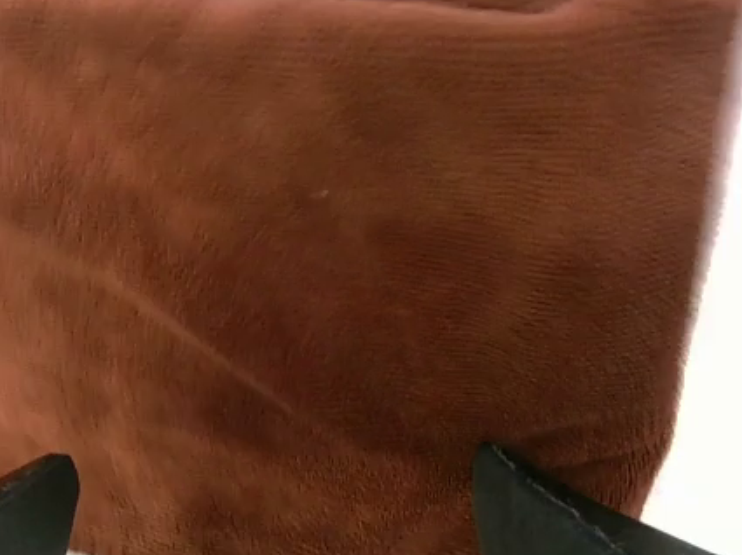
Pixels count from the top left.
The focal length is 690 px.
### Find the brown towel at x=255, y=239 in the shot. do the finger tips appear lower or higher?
Lower

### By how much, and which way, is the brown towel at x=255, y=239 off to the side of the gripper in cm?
Left by 0.3 cm

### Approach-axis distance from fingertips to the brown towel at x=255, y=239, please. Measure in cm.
Around 2.6 cm

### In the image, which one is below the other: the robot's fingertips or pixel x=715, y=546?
Pixel x=715, y=546

